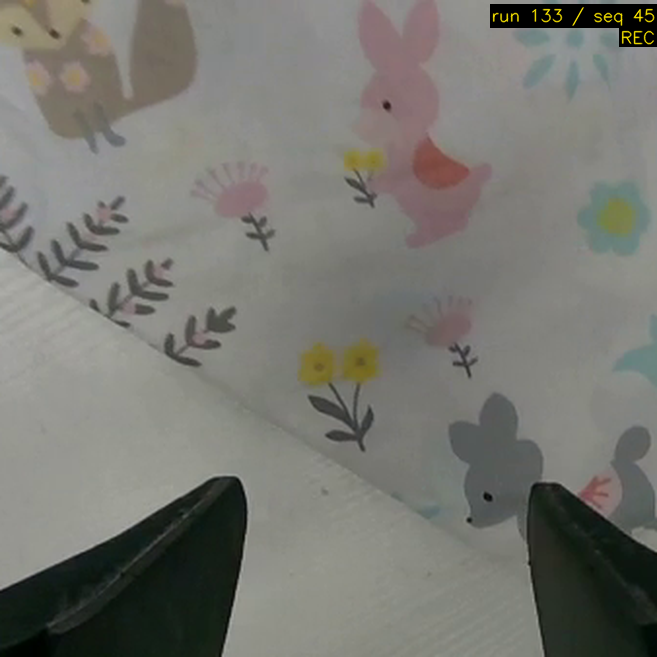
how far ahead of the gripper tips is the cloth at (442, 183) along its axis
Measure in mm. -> 145
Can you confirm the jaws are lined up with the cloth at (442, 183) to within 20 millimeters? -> no
